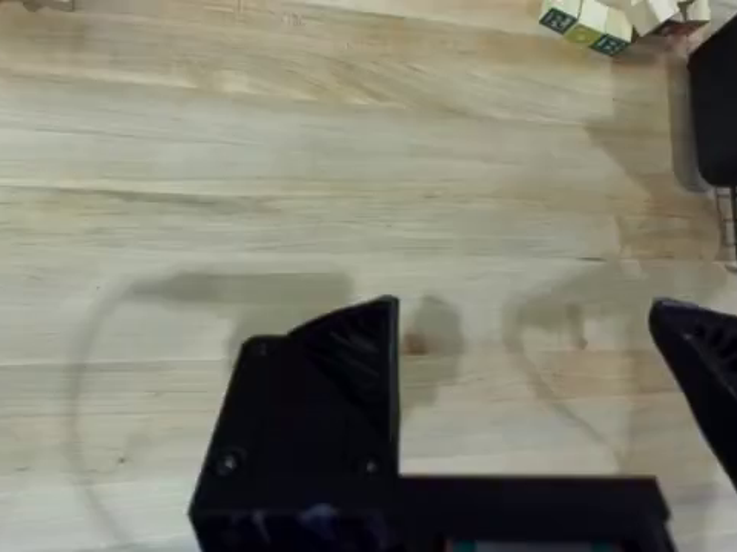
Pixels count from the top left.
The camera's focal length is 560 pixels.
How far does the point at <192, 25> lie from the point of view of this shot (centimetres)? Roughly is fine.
49 cm.
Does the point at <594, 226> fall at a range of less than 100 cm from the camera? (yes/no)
Yes.
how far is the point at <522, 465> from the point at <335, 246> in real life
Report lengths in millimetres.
267 mm.
